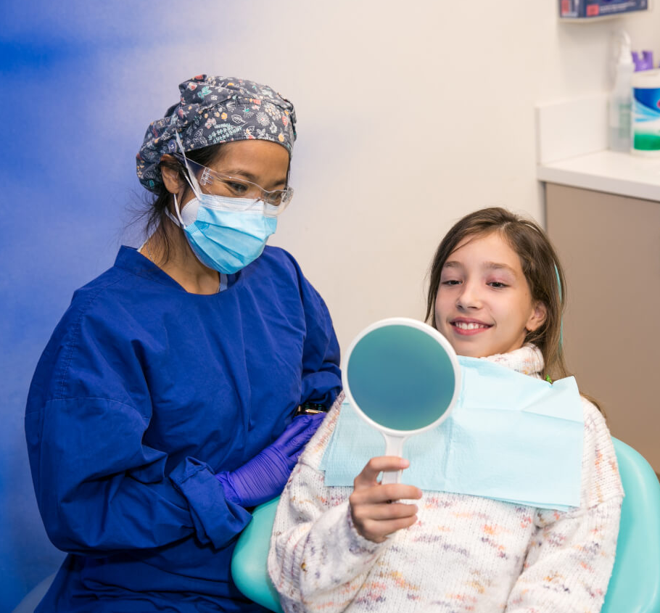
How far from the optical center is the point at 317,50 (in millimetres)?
1853

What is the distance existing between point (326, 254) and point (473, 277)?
730mm

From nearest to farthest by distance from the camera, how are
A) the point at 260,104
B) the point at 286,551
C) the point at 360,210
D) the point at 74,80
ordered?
the point at 286,551 → the point at 260,104 → the point at 74,80 → the point at 360,210

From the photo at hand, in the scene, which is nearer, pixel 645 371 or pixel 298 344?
pixel 298 344

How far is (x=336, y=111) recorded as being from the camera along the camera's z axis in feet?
6.31

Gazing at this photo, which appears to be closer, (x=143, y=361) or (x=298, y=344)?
(x=143, y=361)

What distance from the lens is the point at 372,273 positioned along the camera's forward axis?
2123 mm

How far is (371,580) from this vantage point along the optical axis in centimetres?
110

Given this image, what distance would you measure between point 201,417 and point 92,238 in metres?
0.60

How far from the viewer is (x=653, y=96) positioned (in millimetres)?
2198

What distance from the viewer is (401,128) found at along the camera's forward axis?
2051 mm

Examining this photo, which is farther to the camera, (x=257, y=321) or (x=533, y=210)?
(x=533, y=210)

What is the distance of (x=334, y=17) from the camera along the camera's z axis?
186cm

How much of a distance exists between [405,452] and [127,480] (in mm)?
444

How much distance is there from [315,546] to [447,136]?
1.42 meters

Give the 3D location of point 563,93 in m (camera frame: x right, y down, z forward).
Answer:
(0.71, -0.65, 2.33)

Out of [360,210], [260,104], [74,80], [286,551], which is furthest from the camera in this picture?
[360,210]

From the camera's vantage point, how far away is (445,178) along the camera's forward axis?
218 centimetres

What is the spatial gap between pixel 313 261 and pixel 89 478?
986mm

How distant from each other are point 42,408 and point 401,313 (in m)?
1.26

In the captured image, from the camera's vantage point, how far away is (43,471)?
115cm

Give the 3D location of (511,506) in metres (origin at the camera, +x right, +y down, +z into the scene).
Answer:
(0.27, 0.29, 1.13)

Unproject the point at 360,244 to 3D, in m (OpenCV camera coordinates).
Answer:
(0.08, -0.17, 2.07)
